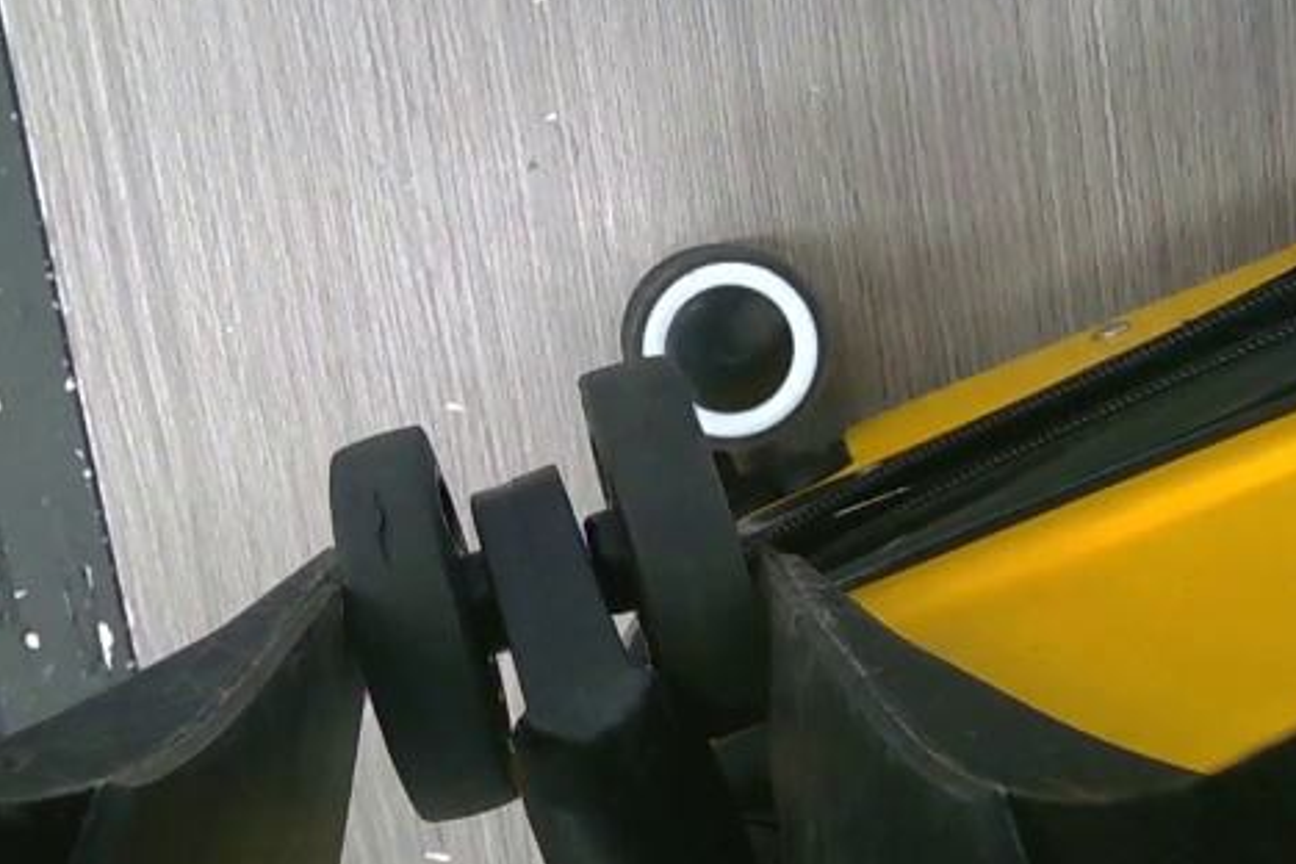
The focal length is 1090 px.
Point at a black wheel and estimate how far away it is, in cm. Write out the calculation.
Position in the image: (397, 535)
Edges: (369, 441), (466, 816)
Size in the image = √((466 - 369)² + (816 - 441)²) = 387 px
Real size ≈ 5.0 cm
Distance = focal length · real size / size in the image = 1090 · 5.0 / 387 = 14.1 cm
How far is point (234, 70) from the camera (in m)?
0.331
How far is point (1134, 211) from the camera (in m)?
0.312
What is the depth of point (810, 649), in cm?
11.0
